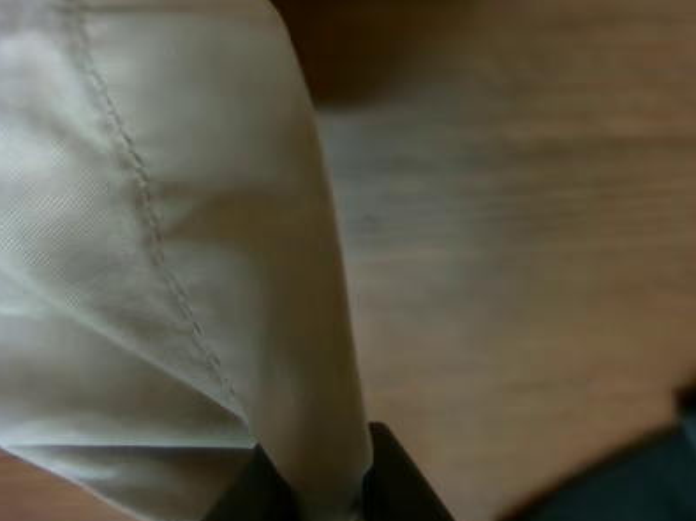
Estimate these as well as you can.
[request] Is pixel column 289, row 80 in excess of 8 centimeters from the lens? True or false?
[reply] true
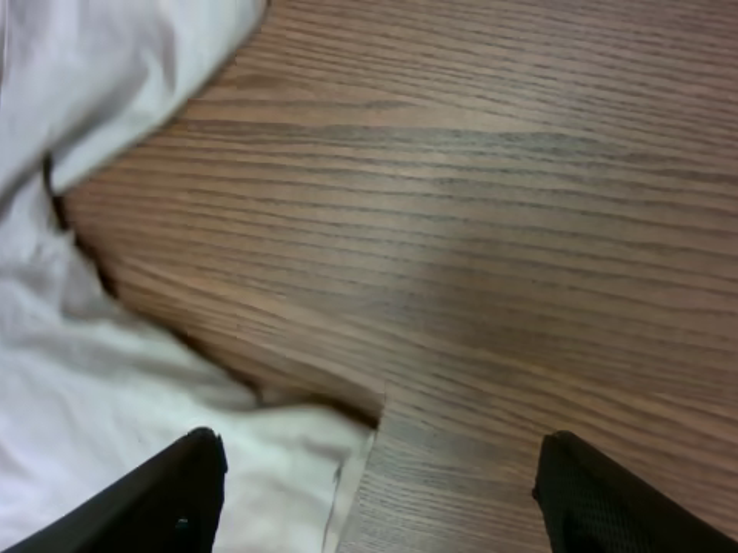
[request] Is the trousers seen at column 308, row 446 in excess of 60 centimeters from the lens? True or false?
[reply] false
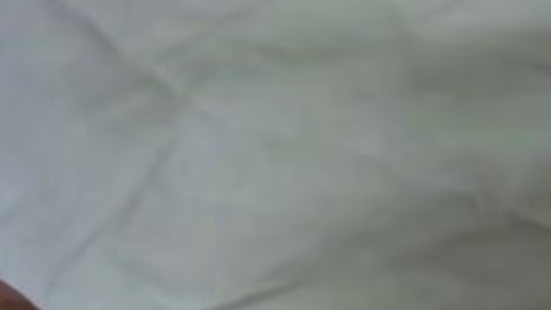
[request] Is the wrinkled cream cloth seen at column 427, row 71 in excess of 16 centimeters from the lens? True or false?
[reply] true
